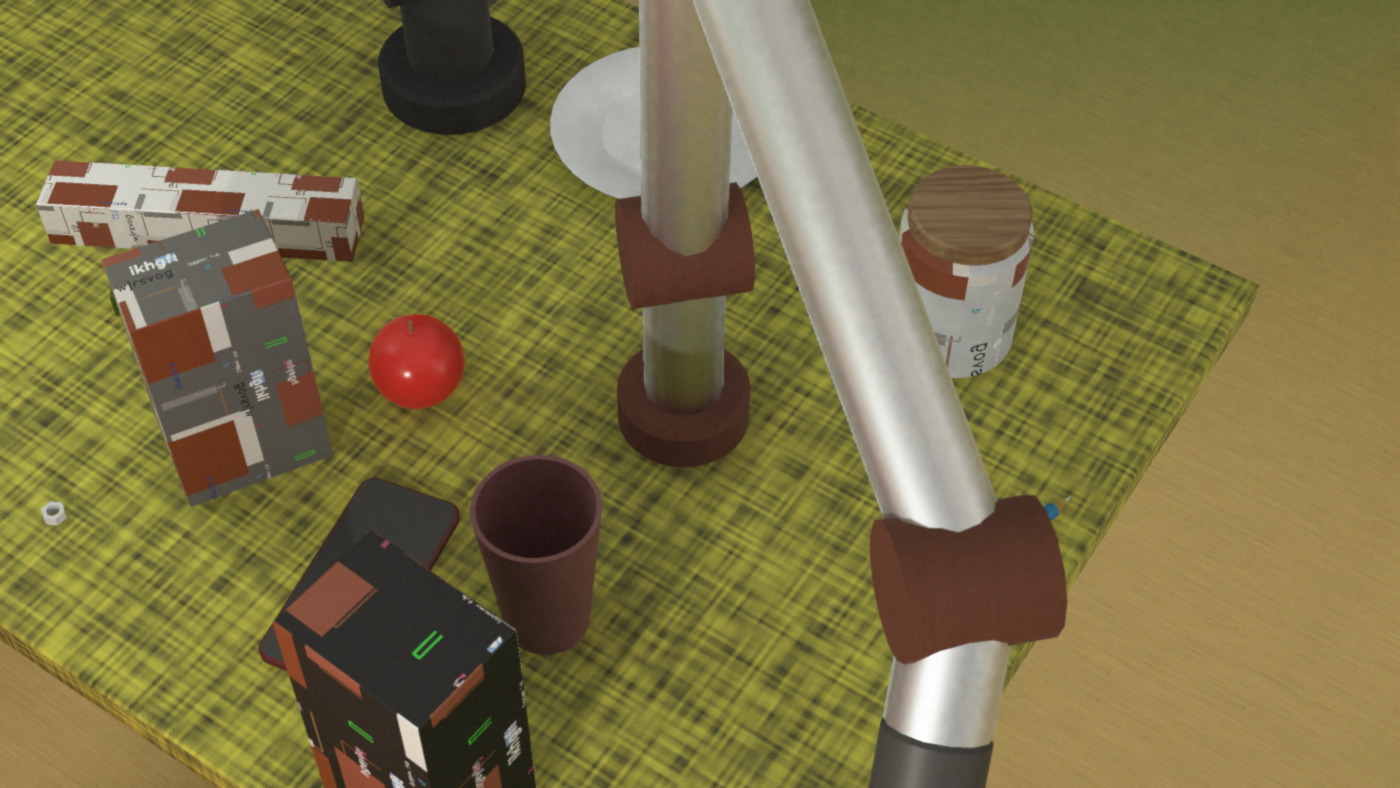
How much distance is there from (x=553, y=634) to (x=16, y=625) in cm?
32.5

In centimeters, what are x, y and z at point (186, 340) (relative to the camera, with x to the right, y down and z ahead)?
(-29.3, -3.1, 108.6)

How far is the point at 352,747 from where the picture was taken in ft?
3.23

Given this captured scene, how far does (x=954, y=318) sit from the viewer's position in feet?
3.97

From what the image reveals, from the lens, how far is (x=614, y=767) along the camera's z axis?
108.2cm

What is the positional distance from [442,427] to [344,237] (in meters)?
0.17

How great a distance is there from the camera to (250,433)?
1.17 meters

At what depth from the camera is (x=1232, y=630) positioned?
1863mm

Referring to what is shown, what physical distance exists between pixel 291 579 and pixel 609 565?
0.19 meters

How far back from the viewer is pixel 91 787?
174.8cm

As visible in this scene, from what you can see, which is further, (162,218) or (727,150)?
(162,218)

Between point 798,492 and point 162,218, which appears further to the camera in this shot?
point 162,218

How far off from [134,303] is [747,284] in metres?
0.35

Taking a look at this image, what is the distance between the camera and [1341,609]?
1.88 m

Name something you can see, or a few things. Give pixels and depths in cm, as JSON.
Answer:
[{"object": "box", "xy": [222, 354], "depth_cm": 110.7}, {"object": "nut", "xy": [51, 509], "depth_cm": 118.8}]

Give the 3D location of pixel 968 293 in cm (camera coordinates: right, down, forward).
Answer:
(16.8, -6.3, 119.2)

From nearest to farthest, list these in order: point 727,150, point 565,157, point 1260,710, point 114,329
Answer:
1. point 727,150
2. point 114,329
3. point 565,157
4. point 1260,710

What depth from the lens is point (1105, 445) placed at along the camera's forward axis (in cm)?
123.0
